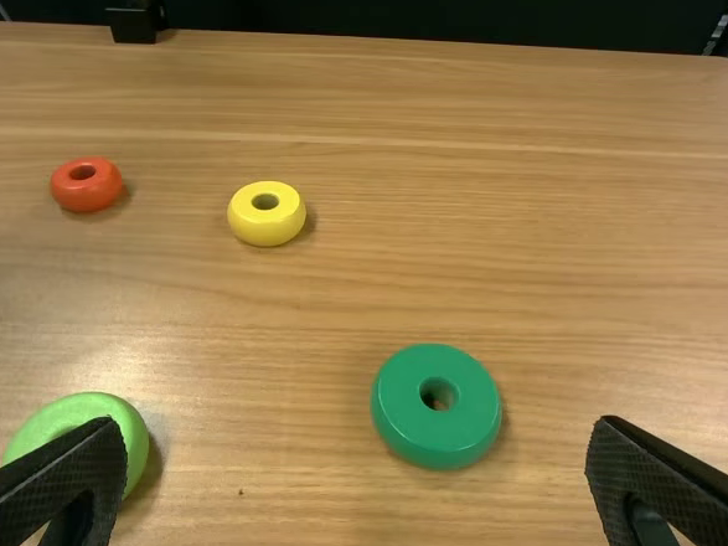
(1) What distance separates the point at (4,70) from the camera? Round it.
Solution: Close to 18 inches.
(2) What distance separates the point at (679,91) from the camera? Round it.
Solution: Close to 19 inches.
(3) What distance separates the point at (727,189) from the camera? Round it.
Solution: Close to 15 inches.
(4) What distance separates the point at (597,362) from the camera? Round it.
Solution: Close to 10 inches.
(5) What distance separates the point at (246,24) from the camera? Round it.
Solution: Close to 22 inches.
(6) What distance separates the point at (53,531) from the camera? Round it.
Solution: Close to 3 inches.
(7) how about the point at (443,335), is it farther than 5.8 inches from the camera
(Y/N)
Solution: Y
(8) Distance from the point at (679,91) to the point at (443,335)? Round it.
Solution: Straight line: 17 inches.
